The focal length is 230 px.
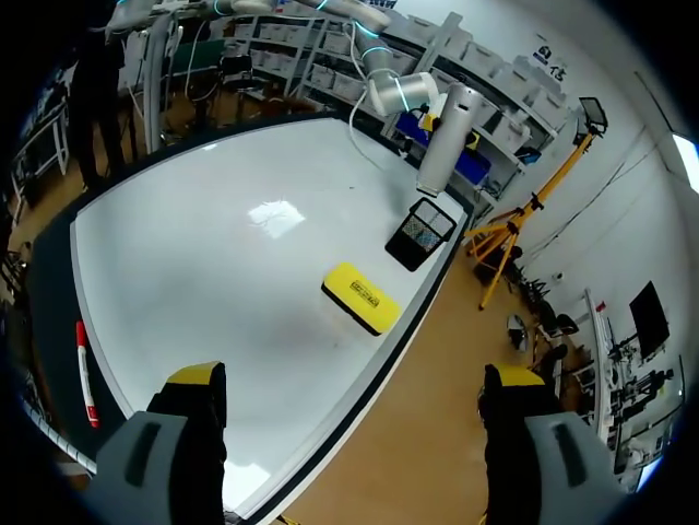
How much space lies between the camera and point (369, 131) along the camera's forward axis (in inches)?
29.64

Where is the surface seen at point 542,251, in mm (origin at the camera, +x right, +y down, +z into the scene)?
(2045, -183, 1904)

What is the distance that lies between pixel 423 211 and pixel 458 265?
1632 millimetres

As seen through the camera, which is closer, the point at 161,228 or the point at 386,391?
the point at 161,228

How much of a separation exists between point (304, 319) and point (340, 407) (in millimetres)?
121

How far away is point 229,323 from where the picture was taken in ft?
0.81

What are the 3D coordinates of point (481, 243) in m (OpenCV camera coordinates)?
(1.100, -0.213, 1.794)

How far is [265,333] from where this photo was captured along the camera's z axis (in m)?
0.26

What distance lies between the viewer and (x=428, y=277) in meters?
0.42

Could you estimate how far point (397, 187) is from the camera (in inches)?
22.26

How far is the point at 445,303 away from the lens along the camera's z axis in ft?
5.00

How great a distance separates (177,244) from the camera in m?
0.27

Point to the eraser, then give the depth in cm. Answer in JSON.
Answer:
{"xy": [363, 298], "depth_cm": 30.7}

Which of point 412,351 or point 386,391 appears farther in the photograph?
point 412,351

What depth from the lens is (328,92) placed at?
1.82 metres

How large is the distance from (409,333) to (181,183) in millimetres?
492

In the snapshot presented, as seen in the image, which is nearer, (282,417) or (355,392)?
(282,417)

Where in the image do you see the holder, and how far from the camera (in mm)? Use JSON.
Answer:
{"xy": [421, 233], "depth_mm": 364}

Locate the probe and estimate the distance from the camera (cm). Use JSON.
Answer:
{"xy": [446, 136], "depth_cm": 26.9}

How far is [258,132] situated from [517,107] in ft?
6.03
